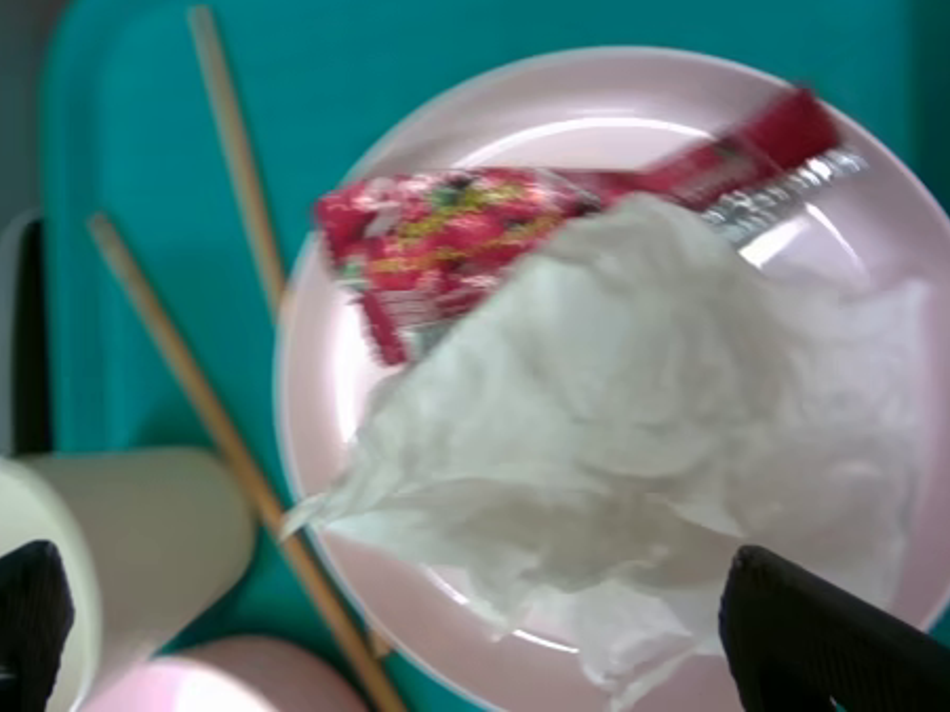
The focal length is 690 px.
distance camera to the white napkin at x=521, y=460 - 17.1 cm
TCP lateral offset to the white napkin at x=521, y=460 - right by 3.2 cm
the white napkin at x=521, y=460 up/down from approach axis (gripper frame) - down by 3.0 cm
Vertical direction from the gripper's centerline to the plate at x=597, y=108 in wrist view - up
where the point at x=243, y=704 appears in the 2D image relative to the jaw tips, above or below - below
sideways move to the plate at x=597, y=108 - right by 5.5 cm
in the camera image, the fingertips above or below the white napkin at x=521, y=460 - below
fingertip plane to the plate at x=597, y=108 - 12.3 cm
